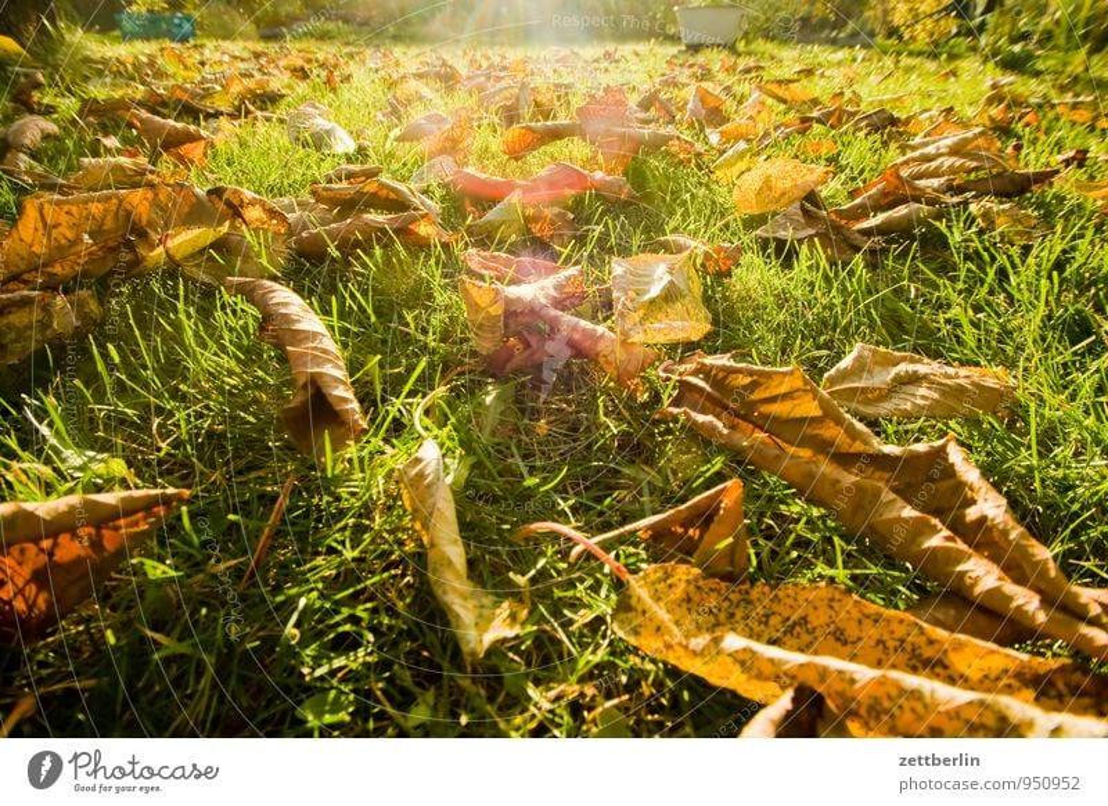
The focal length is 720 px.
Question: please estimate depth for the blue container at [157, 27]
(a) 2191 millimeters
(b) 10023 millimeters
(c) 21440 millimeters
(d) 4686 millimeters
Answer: d

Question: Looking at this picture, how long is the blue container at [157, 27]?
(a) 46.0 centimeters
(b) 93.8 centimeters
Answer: a

